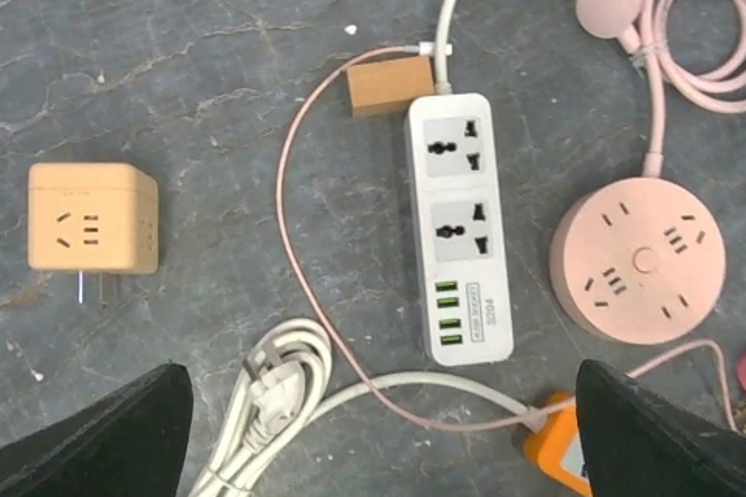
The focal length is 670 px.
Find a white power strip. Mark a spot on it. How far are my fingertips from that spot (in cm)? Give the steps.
Where the fingertips would meet: at (381, 376), depth: about 14.9 cm
White power strip: at (449, 119), depth: about 39.3 cm
Ahead = object depth - fingertip depth = 39.3 - 14.9 = 24.4 cm
Right of the fingertips: about 3.7 cm
Down from the fingertips: about -12.0 cm
Distance = sqrt(ahead^2 + right^2 + down^2) = sqrt(24.4^2 + 3.7^2 + (-12.0)^2) = 27.4 cm
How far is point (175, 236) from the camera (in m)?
0.412
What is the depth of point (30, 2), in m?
0.410
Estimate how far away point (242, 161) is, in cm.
41.5
